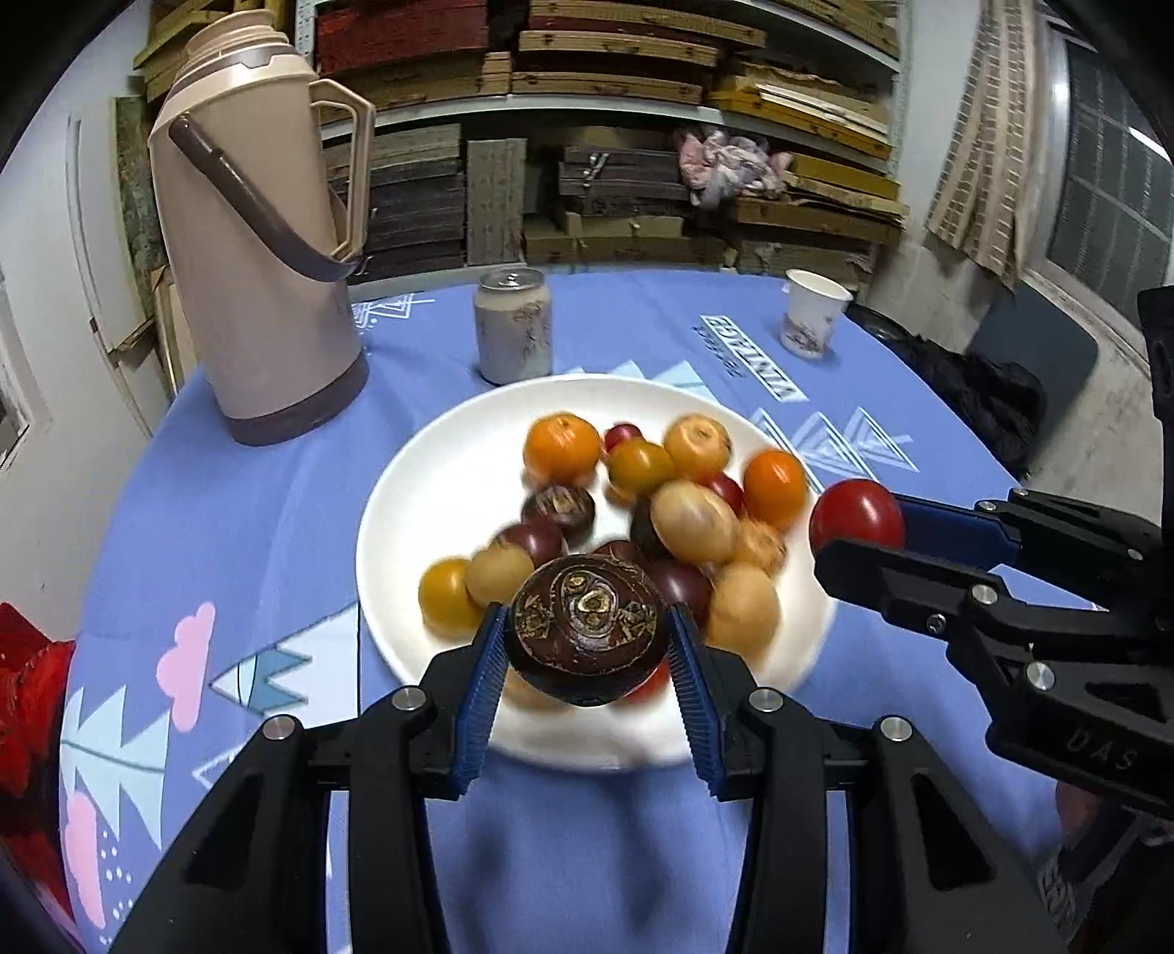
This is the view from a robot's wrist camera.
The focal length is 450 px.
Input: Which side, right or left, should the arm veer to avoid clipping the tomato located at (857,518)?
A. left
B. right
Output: A
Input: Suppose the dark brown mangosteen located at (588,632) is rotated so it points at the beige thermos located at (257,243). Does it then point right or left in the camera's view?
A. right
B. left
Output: B
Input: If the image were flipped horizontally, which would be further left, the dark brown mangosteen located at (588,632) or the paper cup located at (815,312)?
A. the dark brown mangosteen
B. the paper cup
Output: B
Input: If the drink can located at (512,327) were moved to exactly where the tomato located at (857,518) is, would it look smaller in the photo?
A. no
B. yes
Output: A
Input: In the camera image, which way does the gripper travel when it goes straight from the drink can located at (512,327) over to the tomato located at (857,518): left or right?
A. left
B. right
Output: B
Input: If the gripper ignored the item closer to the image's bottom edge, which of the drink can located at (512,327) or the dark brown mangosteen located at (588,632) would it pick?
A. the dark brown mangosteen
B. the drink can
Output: B
